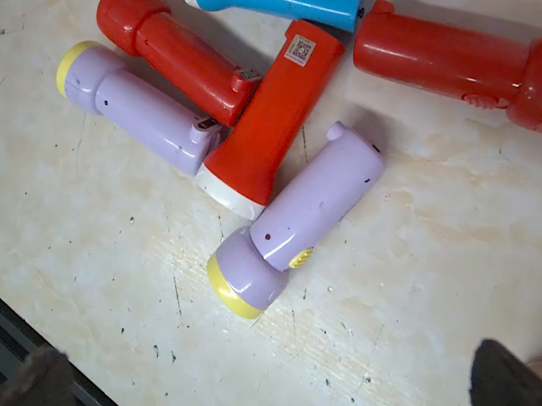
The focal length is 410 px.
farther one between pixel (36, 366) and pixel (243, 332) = pixel (243, 332)
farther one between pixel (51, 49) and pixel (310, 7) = pixel (51, 49)
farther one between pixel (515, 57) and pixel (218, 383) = pixel (218, 383)
